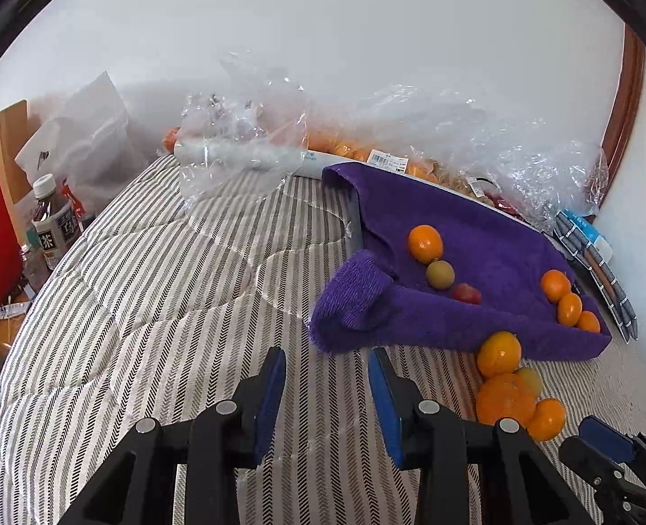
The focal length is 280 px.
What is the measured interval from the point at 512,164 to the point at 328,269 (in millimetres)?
417

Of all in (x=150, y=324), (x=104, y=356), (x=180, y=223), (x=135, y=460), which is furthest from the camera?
(x=180, y=223)

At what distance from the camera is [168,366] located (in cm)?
12.3

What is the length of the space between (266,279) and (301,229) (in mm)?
71

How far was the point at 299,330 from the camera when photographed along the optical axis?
162 mm

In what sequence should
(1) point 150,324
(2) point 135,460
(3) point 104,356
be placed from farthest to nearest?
(1) point 150,324 → (3) point 104,356 → (2) point 135,460

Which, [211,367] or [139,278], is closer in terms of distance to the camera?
[211,367]

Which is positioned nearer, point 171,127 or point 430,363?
point 430,363

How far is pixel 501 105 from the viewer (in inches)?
14.41

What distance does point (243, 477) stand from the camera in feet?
0.296

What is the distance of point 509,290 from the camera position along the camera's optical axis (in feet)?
0.785

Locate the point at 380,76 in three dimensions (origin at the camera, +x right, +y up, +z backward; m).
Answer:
(0.092, 0.308, -0.372)

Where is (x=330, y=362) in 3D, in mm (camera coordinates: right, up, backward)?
(4, -56, -148)

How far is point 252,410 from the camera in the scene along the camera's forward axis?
0.241 ft

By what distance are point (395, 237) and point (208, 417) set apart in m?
0.226

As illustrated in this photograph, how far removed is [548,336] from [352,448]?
0.181m

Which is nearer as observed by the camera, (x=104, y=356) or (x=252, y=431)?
(x=252, y=431)

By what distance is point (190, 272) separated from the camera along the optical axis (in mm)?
178

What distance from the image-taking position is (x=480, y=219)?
0.321 m

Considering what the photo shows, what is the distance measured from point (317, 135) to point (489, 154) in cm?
29.7

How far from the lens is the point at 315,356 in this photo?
0.491ft

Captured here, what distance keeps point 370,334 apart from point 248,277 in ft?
0.300

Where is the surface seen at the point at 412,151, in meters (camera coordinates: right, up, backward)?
(0.141, 0.179, -0.398)
